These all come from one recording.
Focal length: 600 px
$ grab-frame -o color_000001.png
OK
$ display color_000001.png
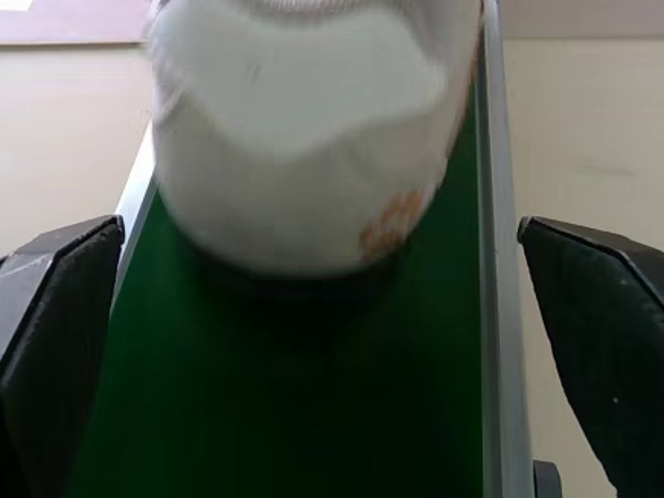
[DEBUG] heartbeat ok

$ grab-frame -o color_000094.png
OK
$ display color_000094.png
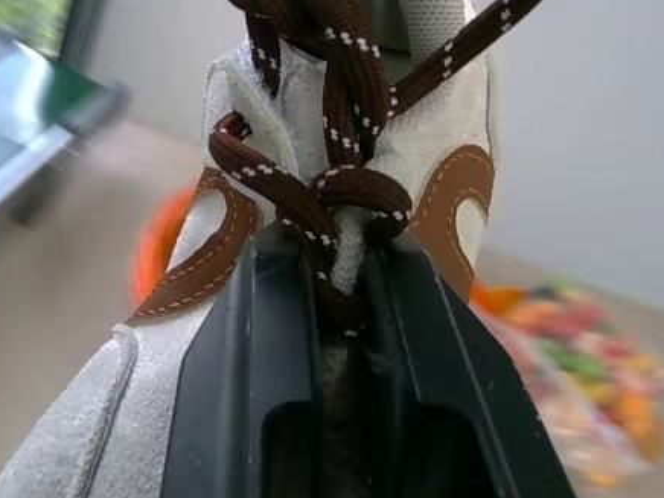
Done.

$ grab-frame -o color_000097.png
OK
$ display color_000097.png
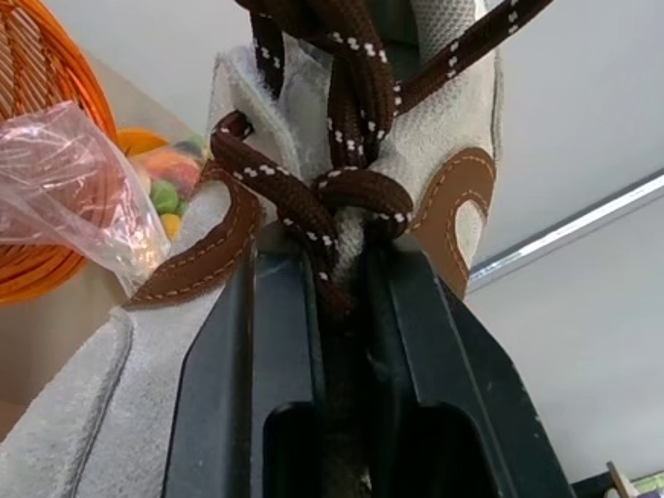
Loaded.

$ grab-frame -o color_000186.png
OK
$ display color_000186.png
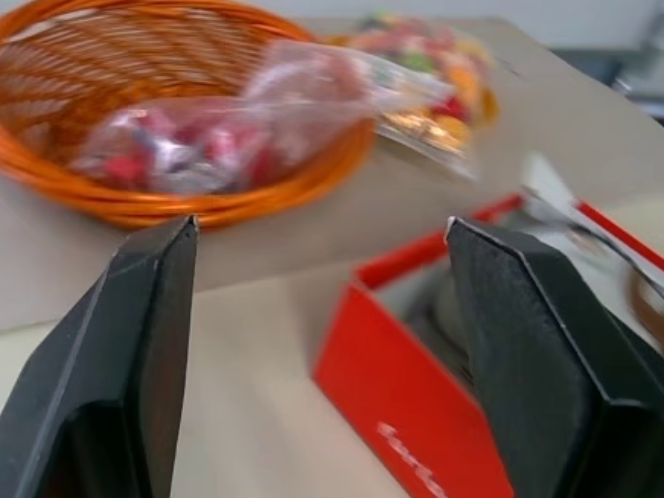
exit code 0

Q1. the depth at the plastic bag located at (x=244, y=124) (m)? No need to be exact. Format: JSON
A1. {"answer_m": 0.35}

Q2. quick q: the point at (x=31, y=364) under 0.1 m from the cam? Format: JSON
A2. {"answer": true}

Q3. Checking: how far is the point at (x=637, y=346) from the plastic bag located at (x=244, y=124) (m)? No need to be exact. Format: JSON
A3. {"answer_m": 0.30}

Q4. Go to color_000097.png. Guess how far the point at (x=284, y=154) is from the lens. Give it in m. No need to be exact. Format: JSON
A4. {"answer_m": 0.10}

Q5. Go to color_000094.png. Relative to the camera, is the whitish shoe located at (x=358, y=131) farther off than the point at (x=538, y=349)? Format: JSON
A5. {"answer": false}

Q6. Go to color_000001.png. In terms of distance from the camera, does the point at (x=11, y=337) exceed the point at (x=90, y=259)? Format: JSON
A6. {"answer": false}

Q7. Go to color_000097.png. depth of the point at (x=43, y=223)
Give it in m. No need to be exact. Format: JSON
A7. {"answer_m": 0.27}

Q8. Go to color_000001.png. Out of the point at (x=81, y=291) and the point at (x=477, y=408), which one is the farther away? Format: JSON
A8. {"answer": "point at (x=477, y=408)"}

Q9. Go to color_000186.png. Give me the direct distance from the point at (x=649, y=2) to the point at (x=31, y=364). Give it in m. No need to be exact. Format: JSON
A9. {"answer_m": 1.00}

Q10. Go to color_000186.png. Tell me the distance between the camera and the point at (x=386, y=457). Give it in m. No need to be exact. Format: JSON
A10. {"answer_m": 0.27}

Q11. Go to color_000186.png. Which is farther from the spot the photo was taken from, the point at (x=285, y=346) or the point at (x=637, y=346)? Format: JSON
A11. {"answer": "point at (x=285, y=346)"}

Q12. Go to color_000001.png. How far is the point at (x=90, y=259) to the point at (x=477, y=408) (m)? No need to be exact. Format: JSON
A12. {"answer_m": 0.07}

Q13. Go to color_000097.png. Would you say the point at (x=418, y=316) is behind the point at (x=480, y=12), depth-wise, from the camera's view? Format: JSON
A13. {"answer": false}

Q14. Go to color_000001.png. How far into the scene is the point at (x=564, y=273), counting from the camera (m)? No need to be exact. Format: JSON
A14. {"answer_m": 0.09}

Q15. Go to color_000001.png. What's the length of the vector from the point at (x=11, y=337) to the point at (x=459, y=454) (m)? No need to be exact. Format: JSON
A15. {"answer_m": 0.08}

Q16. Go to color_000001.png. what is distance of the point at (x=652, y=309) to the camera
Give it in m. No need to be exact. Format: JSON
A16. {"answer_m": 0.07}

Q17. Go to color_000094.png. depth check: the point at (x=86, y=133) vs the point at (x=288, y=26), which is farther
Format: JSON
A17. {"answer": "point at (x=86, y=133)"}

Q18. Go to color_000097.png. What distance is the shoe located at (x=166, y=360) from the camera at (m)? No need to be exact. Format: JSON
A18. {"answer_m": 0.09}

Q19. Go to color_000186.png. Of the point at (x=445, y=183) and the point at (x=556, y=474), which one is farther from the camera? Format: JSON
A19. {"answer": "point at (x=445, y=183)"}

